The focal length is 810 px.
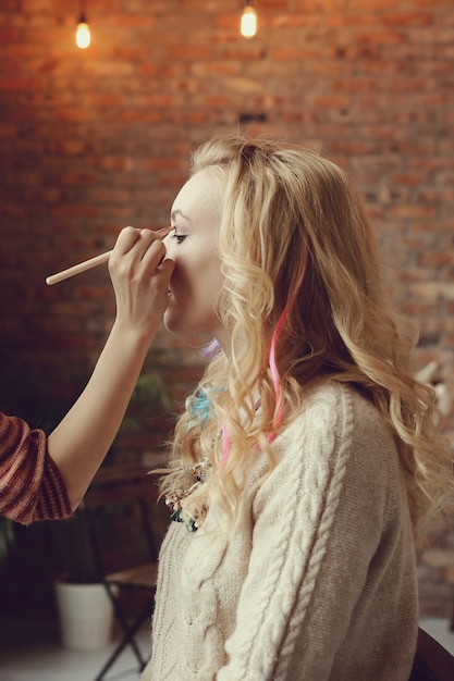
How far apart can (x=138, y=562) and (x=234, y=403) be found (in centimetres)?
254

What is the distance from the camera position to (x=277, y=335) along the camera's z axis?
1057 mm

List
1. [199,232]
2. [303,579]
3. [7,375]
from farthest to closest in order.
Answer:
1. [7,375]
2. [199,232]
3. [303,579]

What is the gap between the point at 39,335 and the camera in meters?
3.46

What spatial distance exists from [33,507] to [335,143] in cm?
261

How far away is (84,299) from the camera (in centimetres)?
346

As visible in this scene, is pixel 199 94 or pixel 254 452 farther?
pixel 199 94

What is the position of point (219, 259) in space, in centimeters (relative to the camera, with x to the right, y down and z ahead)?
(-1, -11, 111)

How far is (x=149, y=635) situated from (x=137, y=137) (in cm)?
202

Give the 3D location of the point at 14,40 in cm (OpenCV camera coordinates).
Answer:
(-88, -125, 339)

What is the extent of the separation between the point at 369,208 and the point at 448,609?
1.70 metres

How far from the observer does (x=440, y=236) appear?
3355 millimetres

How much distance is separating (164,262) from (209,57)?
2.49m

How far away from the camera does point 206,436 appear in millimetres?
1171

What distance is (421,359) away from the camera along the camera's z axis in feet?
11.2

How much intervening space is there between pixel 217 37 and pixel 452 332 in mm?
1558

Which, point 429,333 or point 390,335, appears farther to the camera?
point 429,333

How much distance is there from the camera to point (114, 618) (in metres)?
3.31

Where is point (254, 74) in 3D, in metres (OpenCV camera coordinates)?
(0.11, -1.09, 3.34)

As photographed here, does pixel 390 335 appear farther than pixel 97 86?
No

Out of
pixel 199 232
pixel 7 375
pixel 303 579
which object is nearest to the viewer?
pixel 303 579

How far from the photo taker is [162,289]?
1.08 m

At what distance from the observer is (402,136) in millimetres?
3334
